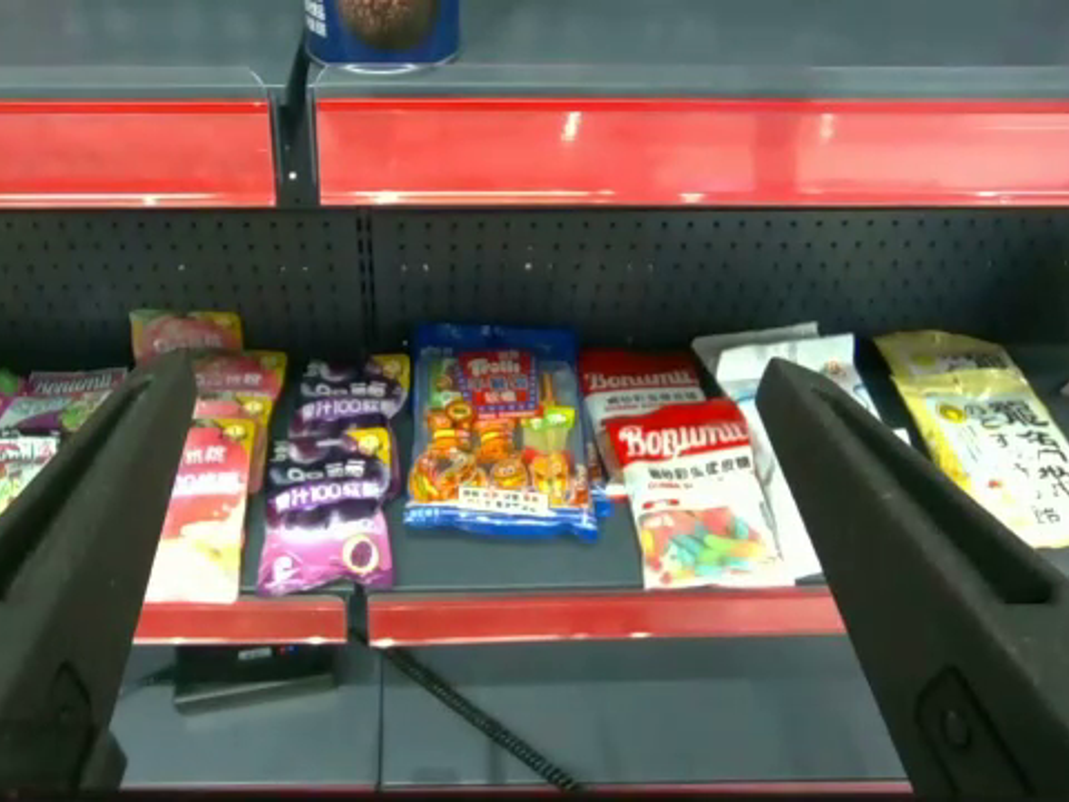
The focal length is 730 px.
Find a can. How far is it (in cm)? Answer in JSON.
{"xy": [386, 34], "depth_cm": 27.9}
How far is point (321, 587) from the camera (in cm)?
57.1
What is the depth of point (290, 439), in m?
0.67
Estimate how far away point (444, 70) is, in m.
0.29
